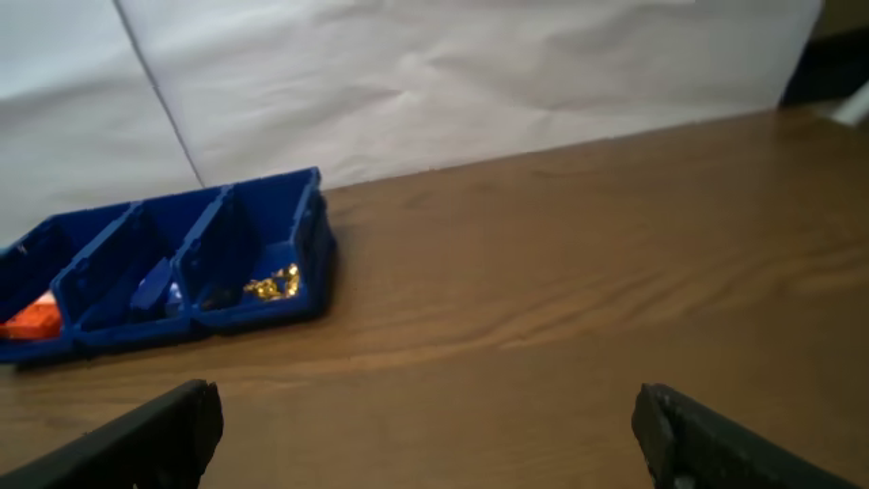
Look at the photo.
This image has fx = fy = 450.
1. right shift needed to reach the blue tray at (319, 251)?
no
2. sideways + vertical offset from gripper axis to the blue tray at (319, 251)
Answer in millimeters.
left: 110 mm and down: 125 mm
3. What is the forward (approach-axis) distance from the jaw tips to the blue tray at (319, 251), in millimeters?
287 mm
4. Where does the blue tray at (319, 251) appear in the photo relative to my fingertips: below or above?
above
